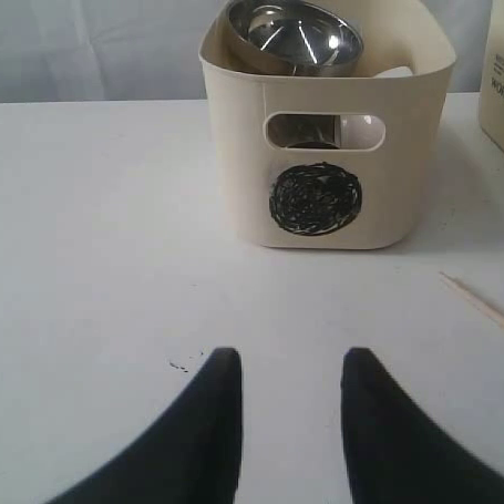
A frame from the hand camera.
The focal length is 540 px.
Question: Question for the scene: gripper goes 70cm ahead in its facing direction — is the shiny steel bowl near (280,38) still beyond it? (Y/N)
Answer: N

Question: Align with the circle-marked bin near (347,198): left or right?
Answer: right

Question: would 22cm of forward travel leave the gripper short of the circle-marked bin near (347,198)
(Y/N)
Answer: Y

Question: how much sideways and how much vertical for the gripper to target the shiny steel bowl near (280,38)
A rough figure will do.
Answer: left by 1cm, up by 7cm

